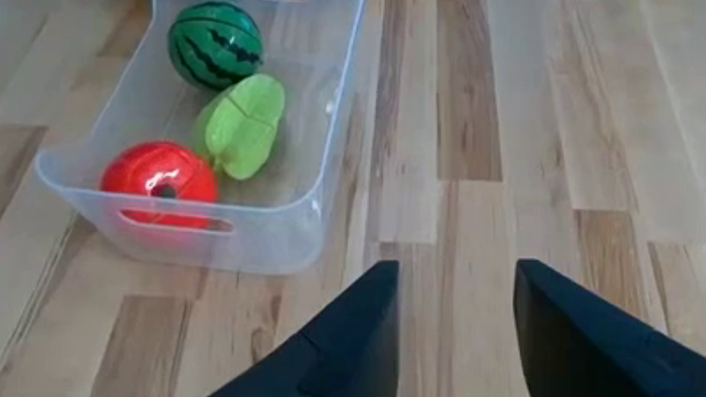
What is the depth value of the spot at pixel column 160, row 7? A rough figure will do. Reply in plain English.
Measured from the camera, the spot at pixel column 160, row 7 is 47cm away.
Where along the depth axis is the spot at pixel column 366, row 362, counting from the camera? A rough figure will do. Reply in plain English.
The scene depth at the spot at pixel column 366, row 362 is 7cm.
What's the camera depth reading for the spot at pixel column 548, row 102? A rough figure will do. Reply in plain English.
The depth of the spot at pixel column 548, row 102 is 41cm.
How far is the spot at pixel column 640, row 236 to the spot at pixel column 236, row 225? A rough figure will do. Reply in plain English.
Between the spot at pixel column 640, row 236 and the spot at pixel column 236, row 225, the distance is 24cm.
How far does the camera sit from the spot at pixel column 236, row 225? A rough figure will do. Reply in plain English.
The picture puts the spot at pixel column 236, row 225 at a depth of 30cm.
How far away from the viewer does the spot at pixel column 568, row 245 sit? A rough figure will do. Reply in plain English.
Measured from the camera, the spot at pixel column 568, row 245 is 34cm away.
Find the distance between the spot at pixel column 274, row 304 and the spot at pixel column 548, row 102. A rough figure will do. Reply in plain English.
Measured in 3D, the distance from the spot at pixel column 274, row 304 to the spot at pixel column 548, row 102 is 24cm.
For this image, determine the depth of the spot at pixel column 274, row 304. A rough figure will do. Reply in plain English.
The distance between the lens and the spot at pixel column 274, row 304 is 32cm.
